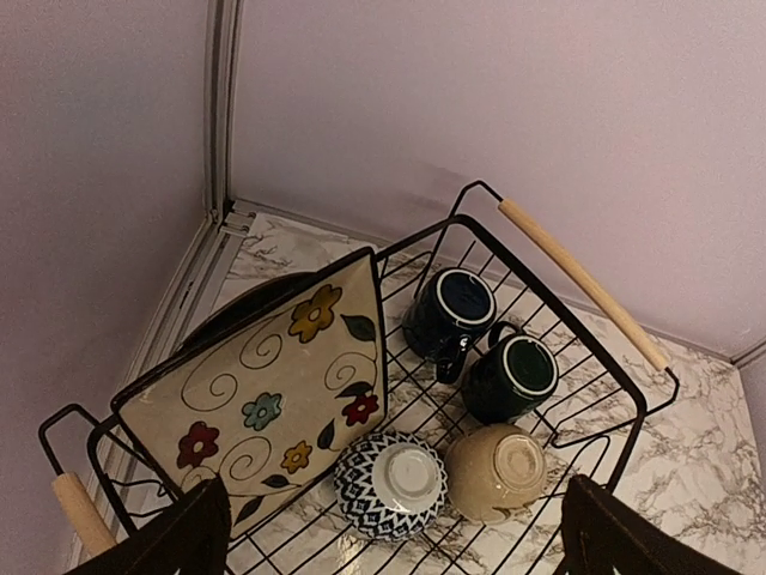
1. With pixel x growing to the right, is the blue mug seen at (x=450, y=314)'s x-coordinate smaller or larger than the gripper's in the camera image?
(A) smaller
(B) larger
(B)
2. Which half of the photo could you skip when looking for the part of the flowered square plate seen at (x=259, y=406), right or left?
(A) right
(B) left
(A)
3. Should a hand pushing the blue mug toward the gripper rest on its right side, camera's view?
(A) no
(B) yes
(B)
